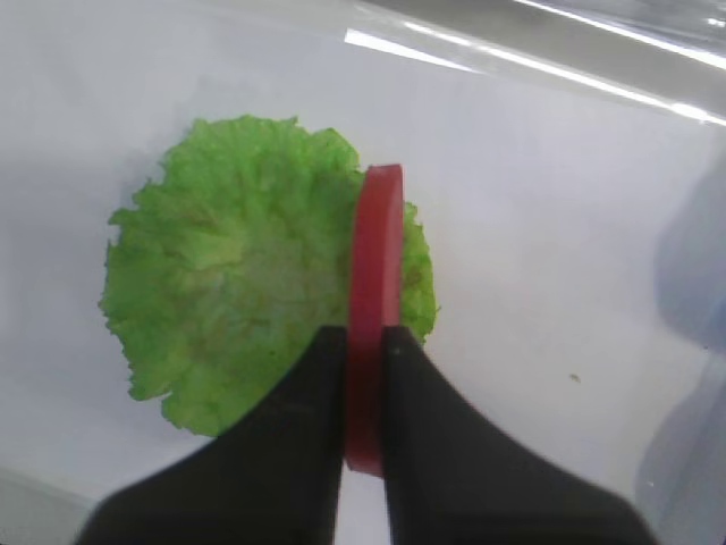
What's the camera's distance to the spot at pixel (35, 451)? Answer in a sentence.
The picture puts the spot at pixel (35, 451) at a depth of 9.7 inches.

How far is it from the spot at pixel (369, 374) over to the spot at pixel (613, 64)? Answer in a sentence.
In the real scene, the spot at pixel (369, 374) and the spot at pixel (613, 64) are separated by 6.1 inches, point to point.

Where in the image do you see the upright tomato slice, and how far from the camera (in inches)? Write "N/A" for anything that's not in the picture.
(373, 262), 4.5 inches

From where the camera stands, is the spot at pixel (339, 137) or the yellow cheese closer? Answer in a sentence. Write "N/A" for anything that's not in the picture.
N/A

